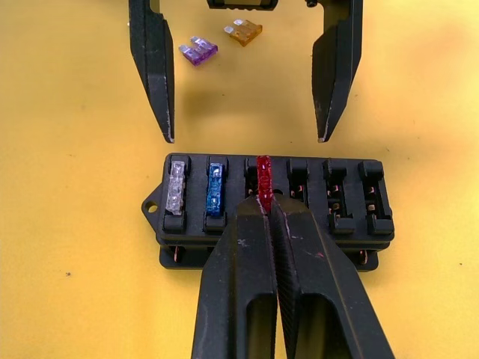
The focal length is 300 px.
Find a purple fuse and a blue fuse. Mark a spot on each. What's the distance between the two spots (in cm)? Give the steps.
Purple fuse: at (202, 50), depth ≈ 17.5 cm
Blue fuse: at (215, 179), depth ≈ 11.7 cm
Difference in the image plane ≈ 7.8 cm
Depth difference = 17.5 − 11.7 = 5.8 cm
Distance = √(difference in the image plane² + depth difference²) = √(7.8² + 5.8²) = 9.7 cm
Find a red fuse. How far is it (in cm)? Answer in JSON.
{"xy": [263, 161], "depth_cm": 11.5}
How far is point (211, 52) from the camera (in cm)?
17.8
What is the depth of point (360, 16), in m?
0.126
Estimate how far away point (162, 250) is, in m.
0.121
